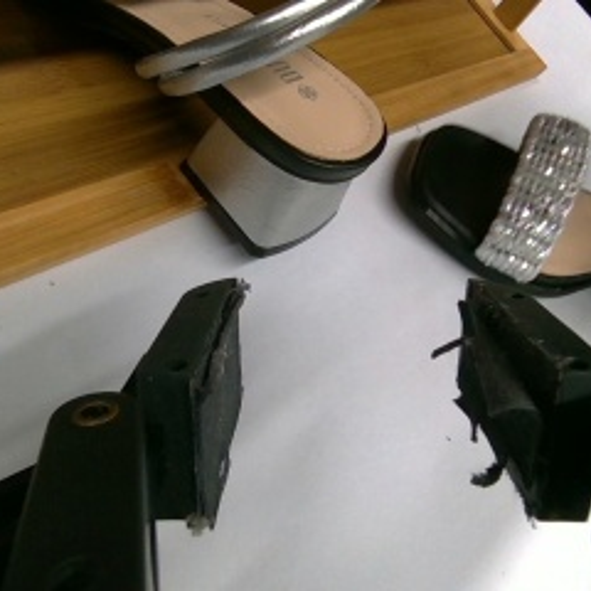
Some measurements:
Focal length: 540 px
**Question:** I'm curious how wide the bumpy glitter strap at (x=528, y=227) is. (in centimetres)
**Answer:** approx. 2.9 cm

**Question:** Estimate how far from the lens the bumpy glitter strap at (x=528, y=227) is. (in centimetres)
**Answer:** approx. 24.3 cm

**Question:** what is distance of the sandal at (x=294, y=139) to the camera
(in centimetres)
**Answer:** approx. 16.6 cm

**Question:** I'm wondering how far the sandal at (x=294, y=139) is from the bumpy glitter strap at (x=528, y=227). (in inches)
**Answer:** approx. 5.1 in

